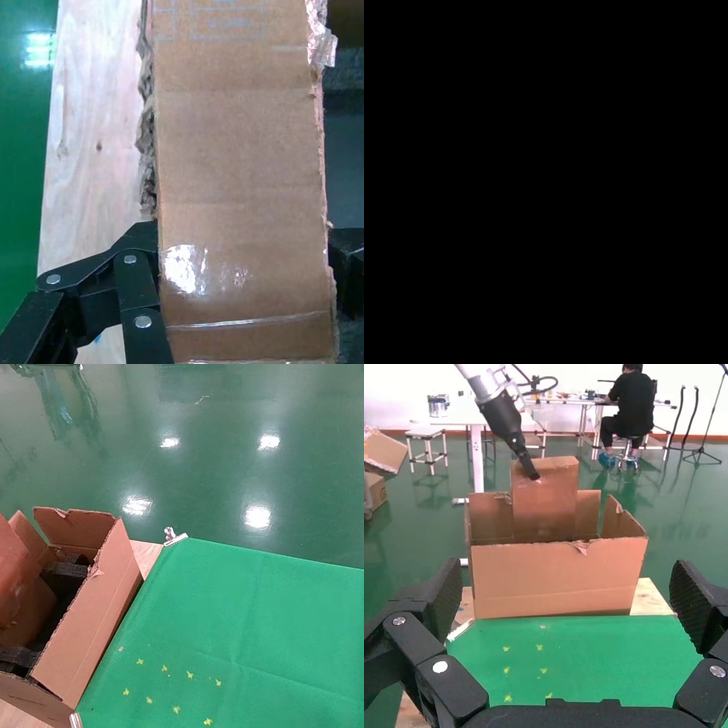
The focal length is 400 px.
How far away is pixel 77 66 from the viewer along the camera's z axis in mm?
431

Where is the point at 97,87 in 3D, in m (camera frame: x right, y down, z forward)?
(-0.087, -0.097, 0.424)

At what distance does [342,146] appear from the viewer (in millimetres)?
454

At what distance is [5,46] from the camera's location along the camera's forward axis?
48.9cm

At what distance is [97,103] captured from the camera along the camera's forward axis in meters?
0.423

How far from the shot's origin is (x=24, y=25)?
1.585 ft

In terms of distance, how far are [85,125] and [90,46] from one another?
0.081 m

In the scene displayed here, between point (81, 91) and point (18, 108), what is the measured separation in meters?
0.105

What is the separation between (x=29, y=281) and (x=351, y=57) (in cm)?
42.9

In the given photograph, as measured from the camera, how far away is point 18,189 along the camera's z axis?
1.596ft

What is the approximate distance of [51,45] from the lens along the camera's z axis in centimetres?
47.5

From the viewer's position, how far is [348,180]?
0.451 metres

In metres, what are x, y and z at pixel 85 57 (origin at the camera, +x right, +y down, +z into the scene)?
(-0.100, -0.129, 0.429)

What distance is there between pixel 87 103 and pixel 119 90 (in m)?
0.036

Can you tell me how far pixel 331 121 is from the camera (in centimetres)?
45.9

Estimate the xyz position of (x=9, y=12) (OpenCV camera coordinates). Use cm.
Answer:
(-20.0, -19.8, 48.8)
